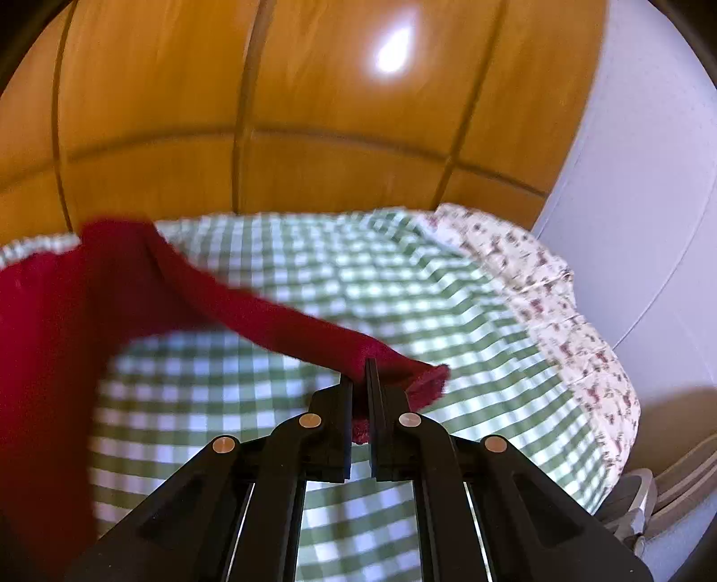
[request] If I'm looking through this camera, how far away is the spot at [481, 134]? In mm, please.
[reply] about 443 mm
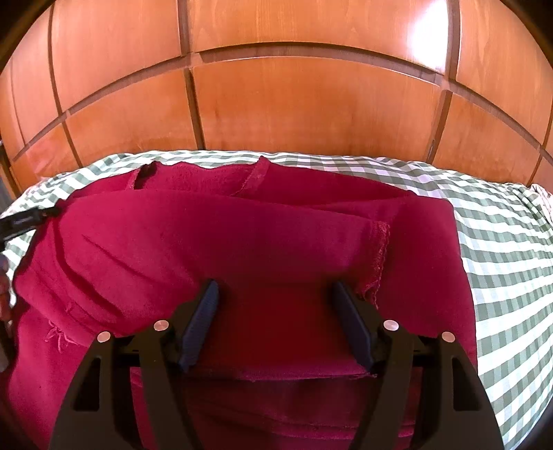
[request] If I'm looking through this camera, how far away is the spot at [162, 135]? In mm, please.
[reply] about 311 mm
